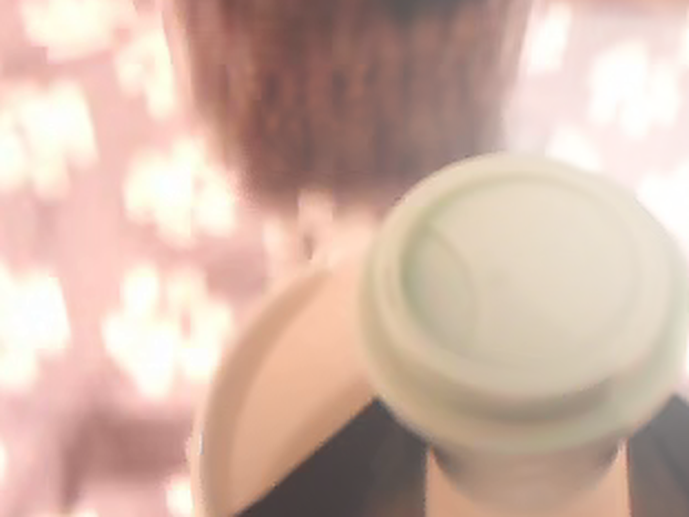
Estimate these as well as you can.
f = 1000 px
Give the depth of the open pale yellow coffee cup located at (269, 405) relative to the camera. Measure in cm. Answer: 18.6
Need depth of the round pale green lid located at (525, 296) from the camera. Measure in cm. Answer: 10.0
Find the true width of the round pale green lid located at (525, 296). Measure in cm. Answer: 3.3
